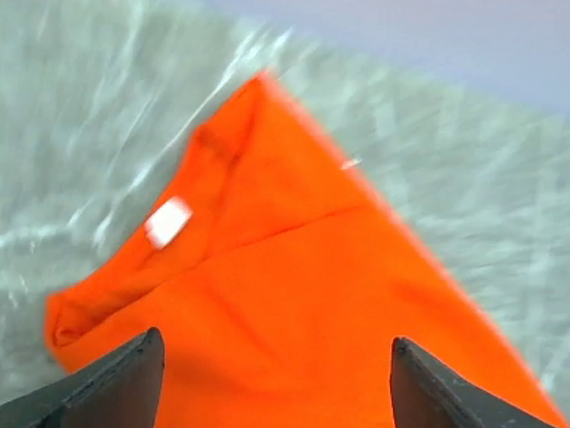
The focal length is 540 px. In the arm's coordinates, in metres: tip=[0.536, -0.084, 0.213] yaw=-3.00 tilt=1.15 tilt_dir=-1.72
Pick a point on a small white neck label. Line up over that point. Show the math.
Small white neck label: pixel (168, 220)
Spot straight below the gripper: (111, 365)
Offset right in the picture: about 0.023 m
Offset up in the picture: about 0.085 m
Picture right, in the arm's axes = (cos(yaw), sin(yaw)) = (cos(-3.00), sin(-3.00)) = (-0.990, -0.141)
Picture up, in the arm's axes = (-sin(yaw), cos(yaw)) = (0.141, -0.990)
Move = offset right * picture right + offset up * picture up = 0.023 * (-0.990, -0.141) + 0.085 * (0.141, -0.990) = (-0.011, -0.087) m
Goal = tip + move = (0.536, -0.084) + (-0.011, -0.087) = (0.525, -0.171) m
Distance to move = sqrt((-0.011)^2 + (-0.087)^2) = 0.088 m
Lined up already (within 0.02 m)? 0.088 >= 0.02, so no
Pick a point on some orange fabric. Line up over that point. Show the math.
Orange fabric: pixel (285, 290)
Spot straight below the gripper: (111, 365)
Offset right in the picture: about 0.102 m
Offset up in the picture: about 0.050 m
Picture right, in the arm's axes = (cos(yaw), sin(yaw)) = (cos(-3.00), sin(-3.00)) = (-0.990, -0.141)
Picture up, in the arm's axes = (-sin(yaw), cos(yaw)) = (0.141, -0.990)
Move = offset right * picture right + offset up * picture up = 0.102 * (-0.990, -0.141) + 0.050 * (0.141, -0.990) = (-0.094, -0.064) m
Goal = tip + move = (0.536, -0.084) + (-0.094, -0.064) = (0.442, -0.148) m
Distance to move = sqrt((-0.094)^2 + (-0.064)^2) = 0.114 m
Lined up already (within 0.02 m)? 0.114 >= 0.02, so no
